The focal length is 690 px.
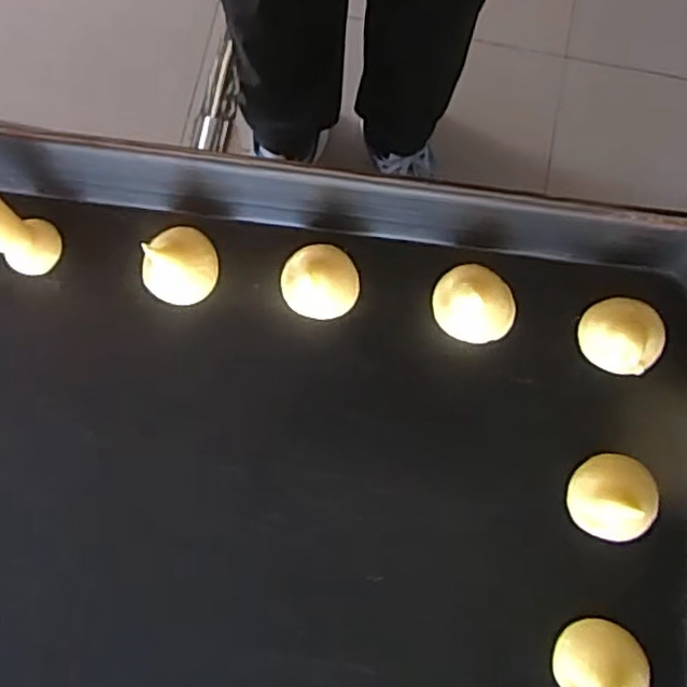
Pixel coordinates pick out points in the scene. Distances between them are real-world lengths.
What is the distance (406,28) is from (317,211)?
0.684m

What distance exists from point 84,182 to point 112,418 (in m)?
0.308

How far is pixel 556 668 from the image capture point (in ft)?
0.813

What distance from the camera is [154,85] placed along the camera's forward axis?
3.769ft

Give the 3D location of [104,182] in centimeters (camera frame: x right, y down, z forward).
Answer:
(-9.3, -6.3, 27.3)

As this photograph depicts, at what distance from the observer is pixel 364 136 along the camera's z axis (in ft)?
3.664

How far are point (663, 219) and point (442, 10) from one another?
67.1 cm

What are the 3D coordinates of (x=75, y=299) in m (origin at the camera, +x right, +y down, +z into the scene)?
(-0.210, -0.034, 0.551)

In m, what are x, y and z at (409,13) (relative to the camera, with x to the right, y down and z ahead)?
(0.081, -0.402, 0.829)

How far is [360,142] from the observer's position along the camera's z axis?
1152mm

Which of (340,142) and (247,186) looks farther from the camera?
(340,142)

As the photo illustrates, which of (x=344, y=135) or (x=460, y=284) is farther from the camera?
(x=344, y=135)

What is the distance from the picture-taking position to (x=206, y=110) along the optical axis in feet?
3.815

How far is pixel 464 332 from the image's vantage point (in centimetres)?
26.3

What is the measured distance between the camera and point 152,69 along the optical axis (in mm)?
1148

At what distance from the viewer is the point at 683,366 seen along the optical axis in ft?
0.872

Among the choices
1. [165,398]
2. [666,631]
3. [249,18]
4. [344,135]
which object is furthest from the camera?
[344,135]

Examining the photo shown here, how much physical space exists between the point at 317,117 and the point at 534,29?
466 mm

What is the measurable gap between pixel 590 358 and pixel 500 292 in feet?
0.144

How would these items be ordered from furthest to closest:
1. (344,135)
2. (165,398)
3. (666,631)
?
(344,135) > (165,398) > (666,631)

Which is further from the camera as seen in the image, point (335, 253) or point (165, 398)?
point (165, 398)

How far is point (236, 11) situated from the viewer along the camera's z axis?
29.56 inches
